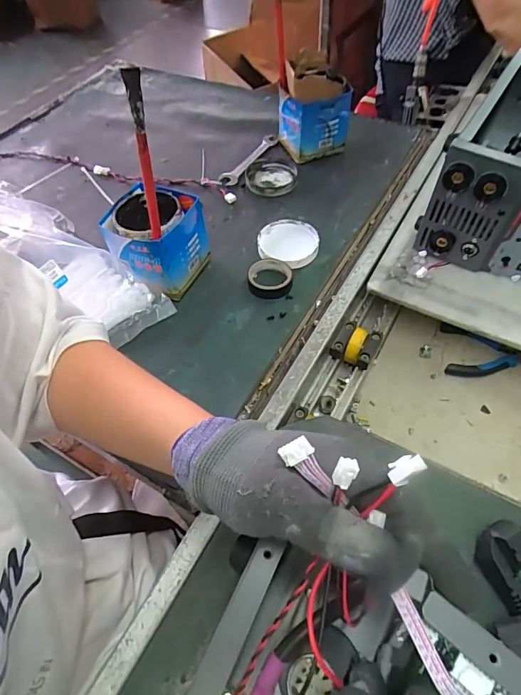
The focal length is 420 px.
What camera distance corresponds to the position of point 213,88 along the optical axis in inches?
33.46

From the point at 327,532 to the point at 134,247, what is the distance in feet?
1.301

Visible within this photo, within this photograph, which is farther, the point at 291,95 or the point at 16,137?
the point at 16,137

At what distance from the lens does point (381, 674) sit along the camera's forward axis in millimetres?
245

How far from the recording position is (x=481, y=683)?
0.200 meters

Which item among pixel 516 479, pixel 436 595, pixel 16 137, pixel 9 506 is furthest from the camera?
pixel 16 137

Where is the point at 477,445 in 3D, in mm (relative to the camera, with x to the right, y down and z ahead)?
(262, 118, 503)

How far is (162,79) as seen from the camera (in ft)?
2.963

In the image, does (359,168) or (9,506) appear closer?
(9,506)

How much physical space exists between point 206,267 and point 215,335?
11.3 centimetres

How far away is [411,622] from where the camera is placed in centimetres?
20.9

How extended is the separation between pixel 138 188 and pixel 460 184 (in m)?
0.392

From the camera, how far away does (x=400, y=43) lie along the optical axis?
3.450 ft

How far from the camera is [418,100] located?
2.763ft

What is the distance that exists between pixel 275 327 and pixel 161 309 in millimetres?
149

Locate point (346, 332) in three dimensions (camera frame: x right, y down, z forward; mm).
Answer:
(112, -19, 541)

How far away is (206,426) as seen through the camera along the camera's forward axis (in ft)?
0.837

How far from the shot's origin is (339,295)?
0.544 m

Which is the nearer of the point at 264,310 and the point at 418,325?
the point at 264,310

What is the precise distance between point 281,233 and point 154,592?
476mm

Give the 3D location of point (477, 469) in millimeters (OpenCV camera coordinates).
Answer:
(254, 143, 485)

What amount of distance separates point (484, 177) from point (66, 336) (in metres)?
0.465

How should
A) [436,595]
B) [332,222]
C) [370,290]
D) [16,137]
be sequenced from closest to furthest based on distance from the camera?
[436,595], [370,290], [332,222], [16,137]
